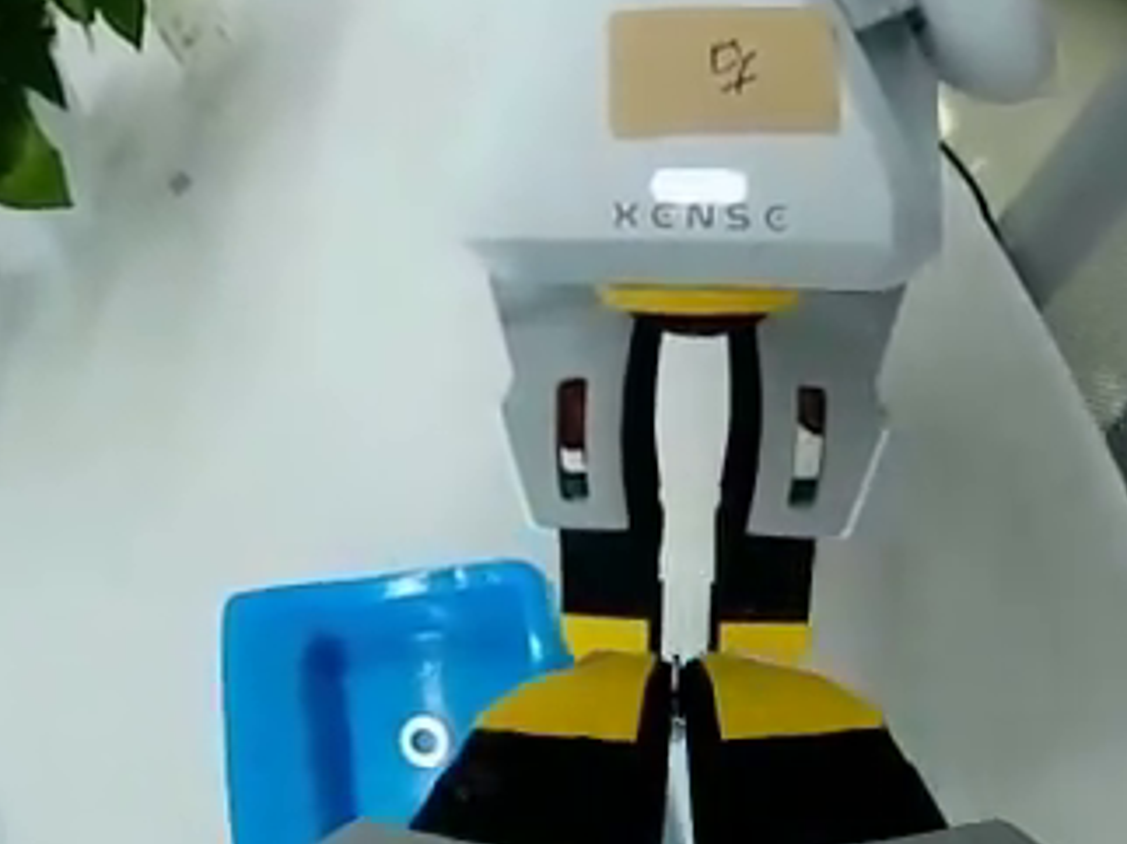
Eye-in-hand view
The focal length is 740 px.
more distant: the blue container at 358,684 or the tan sticker at 694,71: the blue container
the tan sticker at 694,71 long side: 2.5 centimeters
3D distance between the tan sticker at 694,71 and the blue container at 358,684: 26.6 centimeters
